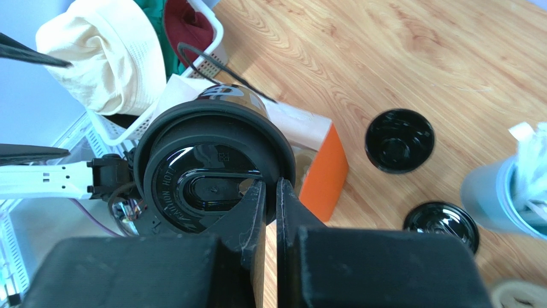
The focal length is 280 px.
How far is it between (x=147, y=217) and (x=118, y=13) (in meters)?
0.412

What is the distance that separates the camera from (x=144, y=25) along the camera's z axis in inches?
19.70

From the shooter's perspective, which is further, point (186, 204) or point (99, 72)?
point (99, 72)

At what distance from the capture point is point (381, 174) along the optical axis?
0.488m

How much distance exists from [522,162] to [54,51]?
71.4 cm

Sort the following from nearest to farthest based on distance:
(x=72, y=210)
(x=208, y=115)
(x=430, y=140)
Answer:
(x=208, y=115) → (x=430, y=140) → (x=72, y=210)

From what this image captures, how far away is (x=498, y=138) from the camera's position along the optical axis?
44.1cm

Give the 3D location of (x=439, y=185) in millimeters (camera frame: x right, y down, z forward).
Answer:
(282, 55, 456)

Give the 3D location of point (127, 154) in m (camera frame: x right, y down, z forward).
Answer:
(-0.344, 0.004, 0.659)

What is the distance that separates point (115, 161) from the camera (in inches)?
20.80

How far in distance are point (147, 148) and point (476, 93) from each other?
0.533 m

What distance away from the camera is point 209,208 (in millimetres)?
151

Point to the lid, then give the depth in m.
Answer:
(206, 186), 0.146 m

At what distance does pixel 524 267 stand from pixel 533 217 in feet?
0.397

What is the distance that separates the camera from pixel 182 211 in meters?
0.151

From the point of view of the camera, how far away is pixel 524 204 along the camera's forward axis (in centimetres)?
33.6

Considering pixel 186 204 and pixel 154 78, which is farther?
pixel 154 78

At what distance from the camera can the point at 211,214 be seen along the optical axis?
0.151m
